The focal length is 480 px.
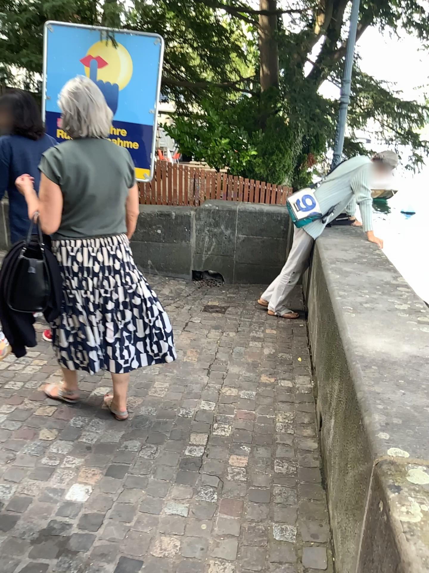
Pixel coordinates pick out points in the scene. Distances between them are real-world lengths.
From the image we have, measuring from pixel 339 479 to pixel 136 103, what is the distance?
137 inches

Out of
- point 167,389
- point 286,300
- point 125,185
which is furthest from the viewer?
point 286,300

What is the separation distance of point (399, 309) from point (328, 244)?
50.9 inches

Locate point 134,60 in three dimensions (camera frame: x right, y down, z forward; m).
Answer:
(-0.70, -1.93, 4.20)

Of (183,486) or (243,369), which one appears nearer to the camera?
(183,486)

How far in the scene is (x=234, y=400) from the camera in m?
2.74

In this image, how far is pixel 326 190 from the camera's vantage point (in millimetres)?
3686

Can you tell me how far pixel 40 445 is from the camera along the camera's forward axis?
7.36ft

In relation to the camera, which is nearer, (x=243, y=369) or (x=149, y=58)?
(x=243, y=369)

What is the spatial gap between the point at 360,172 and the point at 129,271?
2120 millimetres

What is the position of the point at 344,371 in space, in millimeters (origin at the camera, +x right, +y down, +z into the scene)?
(532, 372, 1942)

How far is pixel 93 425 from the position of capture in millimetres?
2426

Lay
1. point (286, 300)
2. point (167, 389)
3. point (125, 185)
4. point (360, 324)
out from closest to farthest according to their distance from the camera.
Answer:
point (360, 324), point (125, 185), point (167, 389), point (286, 300)

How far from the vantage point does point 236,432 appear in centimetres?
244

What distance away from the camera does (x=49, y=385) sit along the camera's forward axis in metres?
2.76

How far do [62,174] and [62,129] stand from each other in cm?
22

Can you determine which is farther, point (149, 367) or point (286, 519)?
point (149, 367)

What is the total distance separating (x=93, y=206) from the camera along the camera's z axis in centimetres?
214

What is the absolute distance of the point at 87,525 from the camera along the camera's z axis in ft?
5.90

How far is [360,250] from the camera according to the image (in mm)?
3303

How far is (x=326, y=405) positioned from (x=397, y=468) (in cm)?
119

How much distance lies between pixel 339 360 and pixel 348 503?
667mm

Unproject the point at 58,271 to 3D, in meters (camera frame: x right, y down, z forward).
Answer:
(-0.70, -0.04, 2.14)
